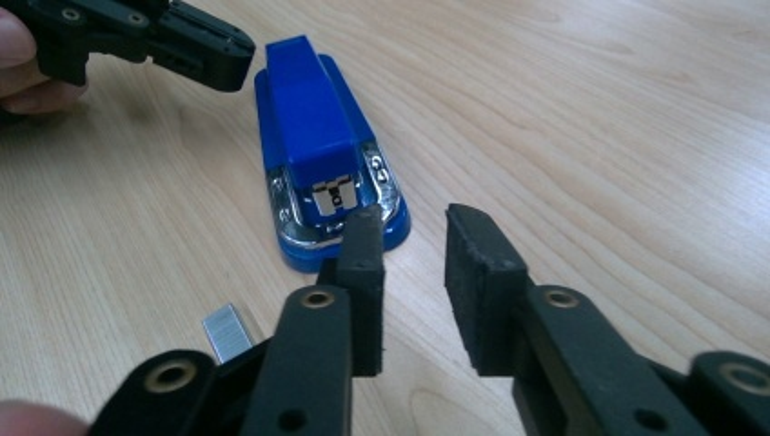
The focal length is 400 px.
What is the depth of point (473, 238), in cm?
7.9
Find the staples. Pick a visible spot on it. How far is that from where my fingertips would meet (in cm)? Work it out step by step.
Where the fingertips would meet: at (415, 247), depth ≈ 11.2 cm
Staples: at (226, 329), depth ≈ 15.1 cm
Ahead = object depth - fingertip depth = 15.1 - 11.2 = 3.9 cm
Right of the fingertips ≈ -7.0 cm
Down from the fingertips ≈ 3.5 cm
Distance = sqrt(ahead^2 + right^2 + down^2) = sqrt(3.9^2 + (-7.0)^2 + 3.5^2) = 8.7 cm
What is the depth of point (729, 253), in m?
0.16
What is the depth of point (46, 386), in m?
0.15
